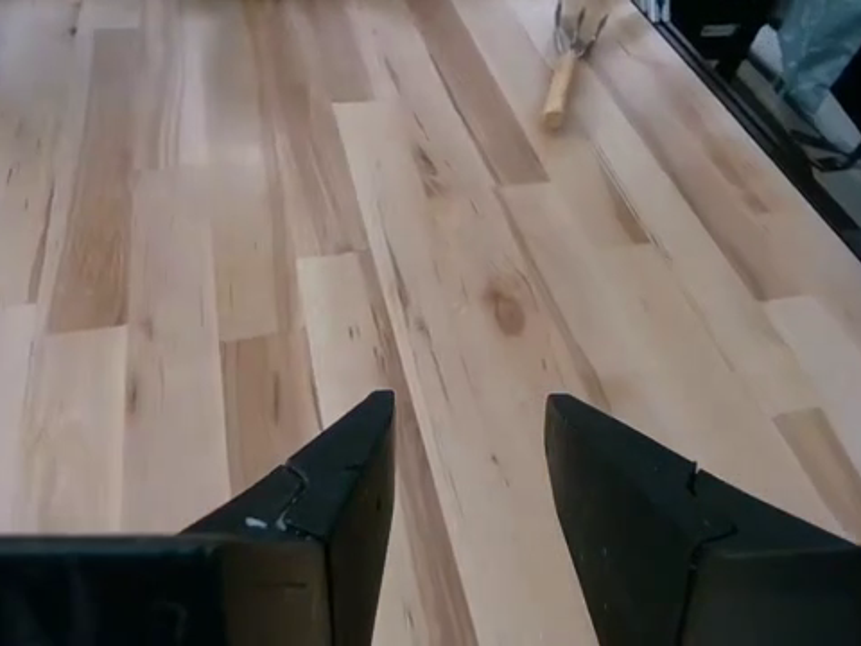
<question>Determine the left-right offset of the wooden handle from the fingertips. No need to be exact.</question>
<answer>Best guess: 99 millimeters to the right.</answer>
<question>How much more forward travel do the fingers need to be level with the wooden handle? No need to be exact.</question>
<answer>Close to 416 millimeters.</answer>
